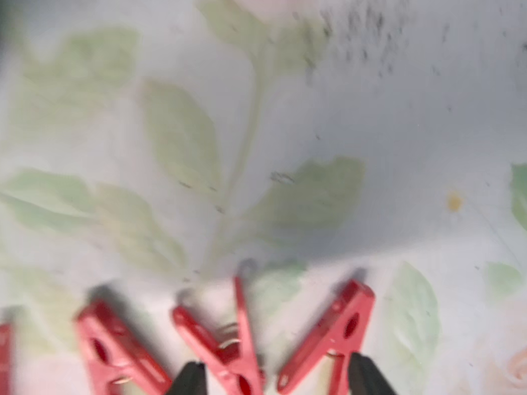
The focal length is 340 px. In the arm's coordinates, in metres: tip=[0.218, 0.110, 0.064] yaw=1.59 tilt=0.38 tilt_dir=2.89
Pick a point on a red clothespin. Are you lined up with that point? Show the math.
Red clothespin: pixel (336, 334)
Going straight down, the gripper lands at: (257, 290)
Offset right in the image ≈ 0.035 m
Offset up in the image ≈ -0.018 m
Image right, in the arm's axes = (cos(yaw), sin(yaw)) = (cos(1.59), sin(1.59)) = (-0.019, 1.000)
Image up, in the arm's axes = (-sin(yaw), cos(yaw)) = (-1.000, -0.019)
Move = offset right × image right + offset up × image up = 0.035 × (-0.019, 1.000) + (-0.018) × (-1.000, -0.019) = (0.017, 0.035) m
Goal = tip + move = (0.218, 0.110) + (0.017, 0.035) = (0.235, 0.145) m
Length of the move = √(0.017² + 0.035²) = 0.039 m
Lined up (within 0.02 m)? 0.039 ≥ 0.02, so no
